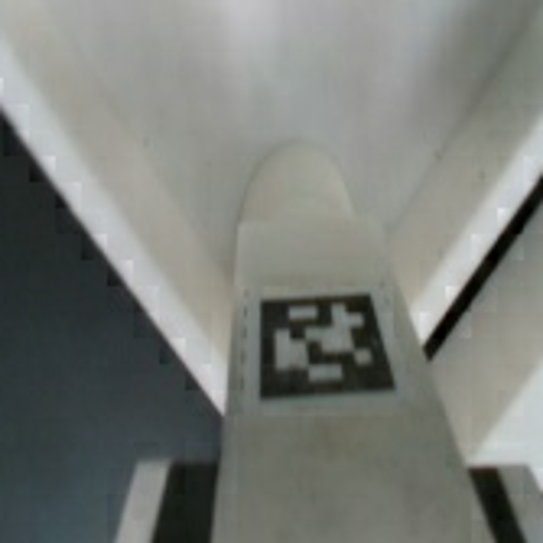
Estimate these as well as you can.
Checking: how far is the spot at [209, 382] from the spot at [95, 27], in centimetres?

6.0 centimetres.

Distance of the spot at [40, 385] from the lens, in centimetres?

16.1 centimetres.

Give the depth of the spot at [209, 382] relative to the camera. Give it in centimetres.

13.0 centimetres.

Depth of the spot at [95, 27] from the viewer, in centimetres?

13.4 centimetres.

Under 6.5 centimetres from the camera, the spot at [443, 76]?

No.

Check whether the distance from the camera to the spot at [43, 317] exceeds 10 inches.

No.

